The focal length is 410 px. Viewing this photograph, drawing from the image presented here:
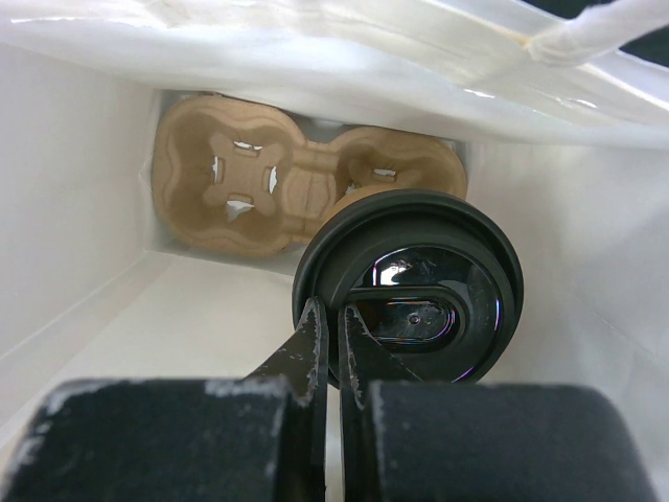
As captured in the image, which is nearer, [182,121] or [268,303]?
[268,303]

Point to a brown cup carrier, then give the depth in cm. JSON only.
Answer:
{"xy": [261, 188], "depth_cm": 32.5}

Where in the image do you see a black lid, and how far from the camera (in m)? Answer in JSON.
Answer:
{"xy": [418, 297], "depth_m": 0.144}

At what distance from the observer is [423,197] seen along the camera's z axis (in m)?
0.143

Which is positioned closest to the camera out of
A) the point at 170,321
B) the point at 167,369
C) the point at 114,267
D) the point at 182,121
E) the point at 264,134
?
the point at 167,369

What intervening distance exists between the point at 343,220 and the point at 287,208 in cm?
15.3

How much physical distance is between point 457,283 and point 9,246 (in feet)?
0.572

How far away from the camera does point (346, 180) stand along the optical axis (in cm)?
30.7

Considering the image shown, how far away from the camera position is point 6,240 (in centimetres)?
15.9

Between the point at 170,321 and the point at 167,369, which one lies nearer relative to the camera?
the point at 167,369

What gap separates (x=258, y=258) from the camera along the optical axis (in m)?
0.314

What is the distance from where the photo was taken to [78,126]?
0.191 m

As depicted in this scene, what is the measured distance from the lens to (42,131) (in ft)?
0.550

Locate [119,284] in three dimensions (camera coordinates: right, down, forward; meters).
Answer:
(-0.129, 0.017, 0.240)

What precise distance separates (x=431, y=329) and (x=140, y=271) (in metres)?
0.196

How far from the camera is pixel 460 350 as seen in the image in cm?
15.3

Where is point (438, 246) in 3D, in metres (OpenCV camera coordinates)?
(0.034, -0.003, 0.138)

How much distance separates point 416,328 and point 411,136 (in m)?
0.167

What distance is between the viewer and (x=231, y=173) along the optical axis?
12.71 inches
